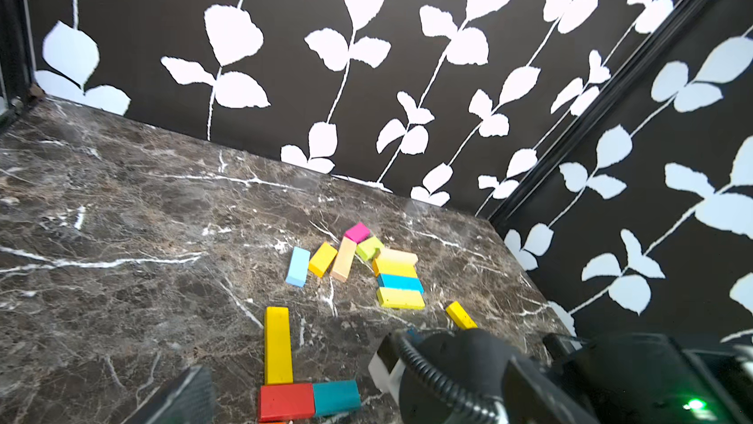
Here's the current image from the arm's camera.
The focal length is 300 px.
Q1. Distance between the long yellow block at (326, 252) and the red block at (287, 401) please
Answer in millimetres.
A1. 232 mm

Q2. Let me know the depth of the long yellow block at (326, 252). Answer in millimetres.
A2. 523 mm

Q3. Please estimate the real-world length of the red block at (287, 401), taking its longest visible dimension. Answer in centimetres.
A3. 5.9 cm

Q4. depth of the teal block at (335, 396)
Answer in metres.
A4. 0.356 m

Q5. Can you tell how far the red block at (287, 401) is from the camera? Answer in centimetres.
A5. 32.8 cm

